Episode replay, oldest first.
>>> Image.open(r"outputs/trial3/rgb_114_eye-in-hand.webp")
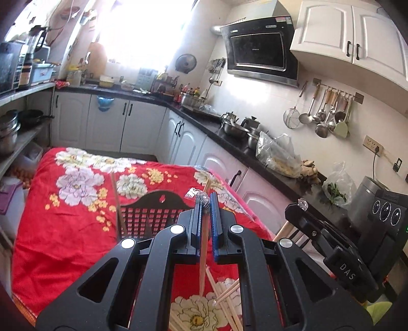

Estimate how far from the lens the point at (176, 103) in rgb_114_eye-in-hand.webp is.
1.65 m
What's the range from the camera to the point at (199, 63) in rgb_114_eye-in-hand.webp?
1.95 m
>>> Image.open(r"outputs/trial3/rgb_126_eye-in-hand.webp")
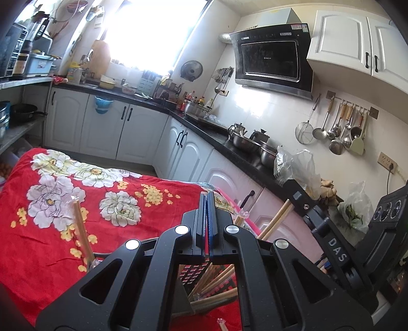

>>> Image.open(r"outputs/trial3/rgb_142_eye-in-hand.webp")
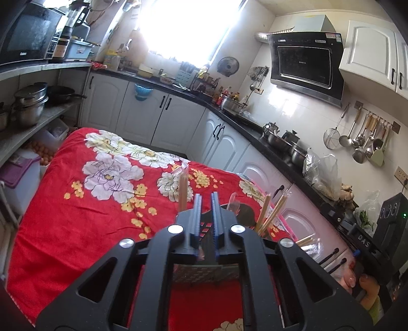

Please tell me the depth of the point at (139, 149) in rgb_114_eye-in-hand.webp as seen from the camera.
1.67 m
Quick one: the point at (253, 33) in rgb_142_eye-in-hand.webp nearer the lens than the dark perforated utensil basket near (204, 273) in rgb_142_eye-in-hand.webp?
no
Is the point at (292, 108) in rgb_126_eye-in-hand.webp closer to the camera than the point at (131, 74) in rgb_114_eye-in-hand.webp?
yes
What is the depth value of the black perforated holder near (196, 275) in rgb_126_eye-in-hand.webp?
0.21 m
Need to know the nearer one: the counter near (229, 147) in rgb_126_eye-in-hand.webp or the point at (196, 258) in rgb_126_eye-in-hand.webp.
the point at (196, 258) in rgb_126_eye-in-hand.webp
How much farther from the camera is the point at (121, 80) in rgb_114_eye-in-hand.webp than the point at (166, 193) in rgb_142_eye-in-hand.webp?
1.16 m
